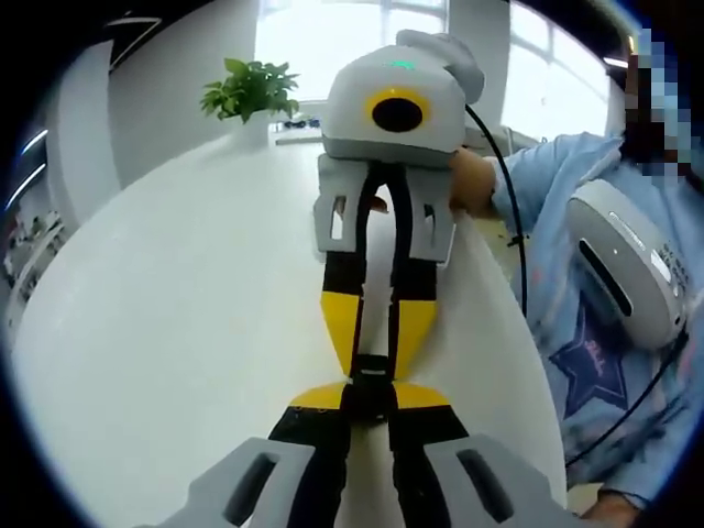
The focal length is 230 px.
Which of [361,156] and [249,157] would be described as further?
[249,157]

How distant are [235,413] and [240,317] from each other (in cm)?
7.0

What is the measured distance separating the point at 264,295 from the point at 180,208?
28.8 centimetres

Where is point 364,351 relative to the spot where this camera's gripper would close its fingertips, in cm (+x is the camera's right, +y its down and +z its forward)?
(0.4, -0.5, 1.4)

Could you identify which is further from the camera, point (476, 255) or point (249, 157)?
point (249, 157)

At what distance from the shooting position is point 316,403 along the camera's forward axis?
8.4cm

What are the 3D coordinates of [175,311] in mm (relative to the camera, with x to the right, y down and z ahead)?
(-154, 29, 146)

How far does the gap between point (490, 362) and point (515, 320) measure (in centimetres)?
5.1

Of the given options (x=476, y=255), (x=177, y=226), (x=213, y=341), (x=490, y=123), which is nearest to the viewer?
(x=213, y=341)

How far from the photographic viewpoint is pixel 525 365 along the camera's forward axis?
5.01 inches

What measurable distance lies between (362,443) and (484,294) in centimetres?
14.8

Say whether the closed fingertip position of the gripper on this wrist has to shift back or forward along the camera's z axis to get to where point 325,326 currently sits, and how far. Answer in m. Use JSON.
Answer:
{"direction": "forward", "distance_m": 0.026}

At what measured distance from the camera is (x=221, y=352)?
0.418ft

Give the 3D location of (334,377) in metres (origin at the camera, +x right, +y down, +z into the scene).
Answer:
(-0.016, 0.058, 0.124)

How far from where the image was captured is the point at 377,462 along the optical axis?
0.089m

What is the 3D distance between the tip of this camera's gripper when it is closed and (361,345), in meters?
0.018

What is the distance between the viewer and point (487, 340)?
0.144m

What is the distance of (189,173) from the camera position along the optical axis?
460 mm

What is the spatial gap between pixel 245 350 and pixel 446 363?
0.127 m

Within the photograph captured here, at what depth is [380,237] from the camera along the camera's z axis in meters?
0.230

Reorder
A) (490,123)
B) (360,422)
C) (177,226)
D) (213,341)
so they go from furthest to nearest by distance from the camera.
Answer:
(490,123) → (177,226) → (213,341) → (360,422)

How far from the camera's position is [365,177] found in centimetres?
11.7

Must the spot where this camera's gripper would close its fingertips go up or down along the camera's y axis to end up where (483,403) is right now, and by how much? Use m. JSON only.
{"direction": "down", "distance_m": 0.025}

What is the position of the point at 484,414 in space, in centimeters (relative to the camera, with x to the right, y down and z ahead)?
(7.1, 8.0, 10.5)

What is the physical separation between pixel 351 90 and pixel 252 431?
16.9 centimetres

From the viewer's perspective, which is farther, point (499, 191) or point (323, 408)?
point (499, 191)

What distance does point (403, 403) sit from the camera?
0.277ft
